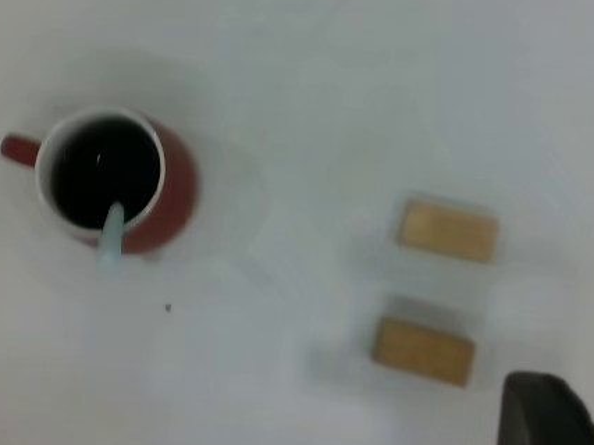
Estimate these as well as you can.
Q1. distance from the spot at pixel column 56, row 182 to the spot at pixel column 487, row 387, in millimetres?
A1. ~315 mm

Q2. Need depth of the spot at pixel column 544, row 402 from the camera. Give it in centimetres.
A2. ~11.3 cm

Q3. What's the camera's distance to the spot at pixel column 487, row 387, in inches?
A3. ~22.9 in

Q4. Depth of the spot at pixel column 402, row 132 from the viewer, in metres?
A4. ~0.604 m

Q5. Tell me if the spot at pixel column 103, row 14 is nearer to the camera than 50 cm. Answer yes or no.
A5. no

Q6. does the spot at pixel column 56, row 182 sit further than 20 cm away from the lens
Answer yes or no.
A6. yes

